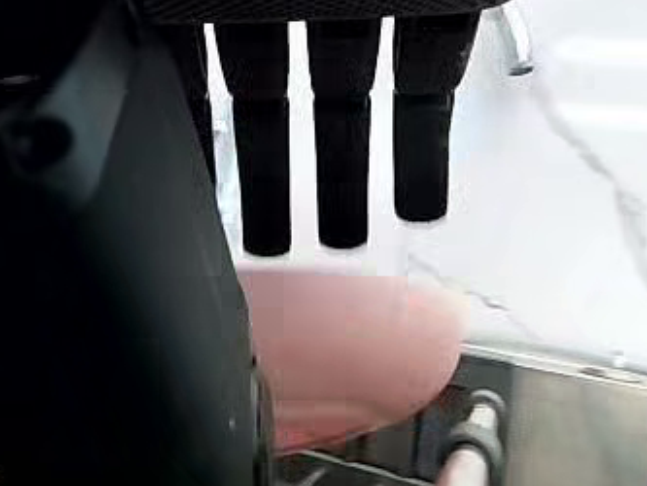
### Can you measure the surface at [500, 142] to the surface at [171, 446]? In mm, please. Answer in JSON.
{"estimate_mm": 439}

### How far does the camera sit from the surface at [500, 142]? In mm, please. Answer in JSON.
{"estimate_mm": 466}

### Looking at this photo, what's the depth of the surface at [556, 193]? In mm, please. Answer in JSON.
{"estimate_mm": 451}

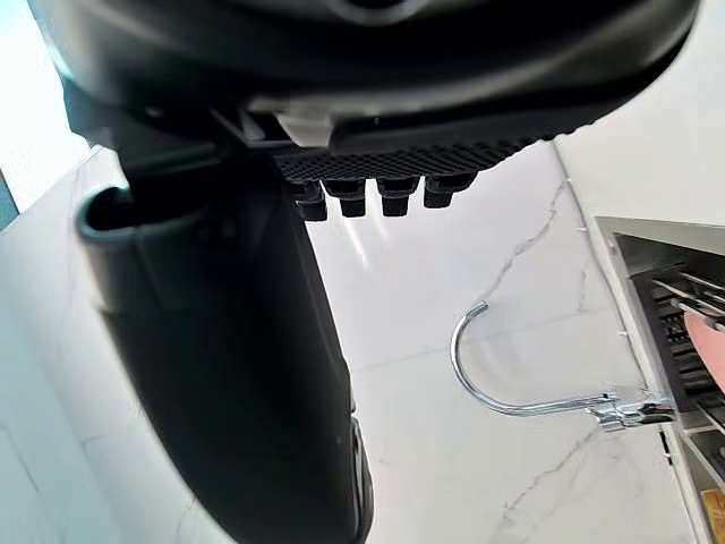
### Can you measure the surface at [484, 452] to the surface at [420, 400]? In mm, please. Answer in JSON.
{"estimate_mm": 174}

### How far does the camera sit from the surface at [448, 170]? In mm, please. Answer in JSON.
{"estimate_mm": 85}

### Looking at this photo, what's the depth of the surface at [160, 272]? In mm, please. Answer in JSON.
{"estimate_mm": 47}

